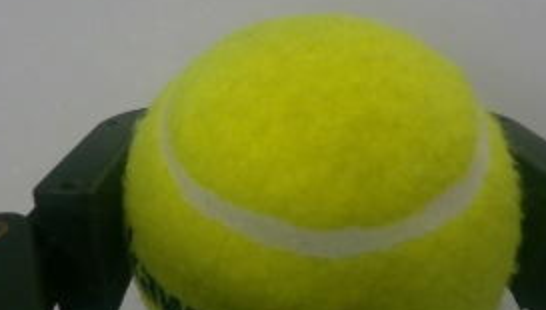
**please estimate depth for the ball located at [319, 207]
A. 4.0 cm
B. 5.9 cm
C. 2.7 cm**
B. 5.9 cm

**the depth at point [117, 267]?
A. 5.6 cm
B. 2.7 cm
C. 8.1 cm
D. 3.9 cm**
C. 8.1 cm

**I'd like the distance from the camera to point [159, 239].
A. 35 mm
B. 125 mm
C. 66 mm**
C. 66 mm

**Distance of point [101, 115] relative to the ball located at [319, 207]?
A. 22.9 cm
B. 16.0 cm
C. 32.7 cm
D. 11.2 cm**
B. 16.0 cm

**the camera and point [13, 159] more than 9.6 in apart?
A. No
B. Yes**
A. No

